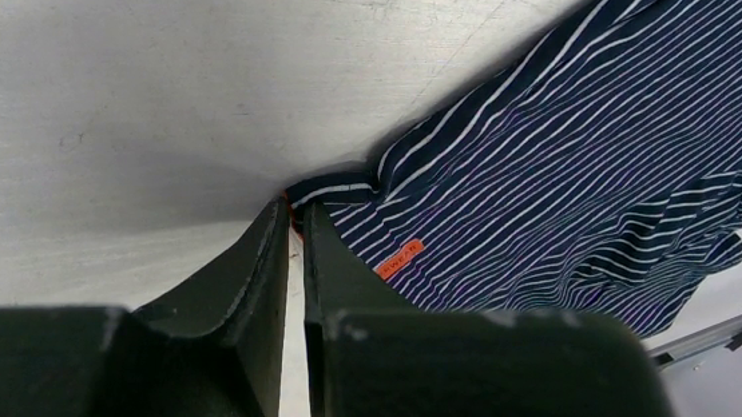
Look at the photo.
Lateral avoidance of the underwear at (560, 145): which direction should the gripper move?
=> left
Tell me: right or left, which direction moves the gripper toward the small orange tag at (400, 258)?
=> right
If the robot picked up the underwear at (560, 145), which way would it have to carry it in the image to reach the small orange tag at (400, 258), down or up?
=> down
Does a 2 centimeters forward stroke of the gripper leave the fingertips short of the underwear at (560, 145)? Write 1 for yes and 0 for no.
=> 1
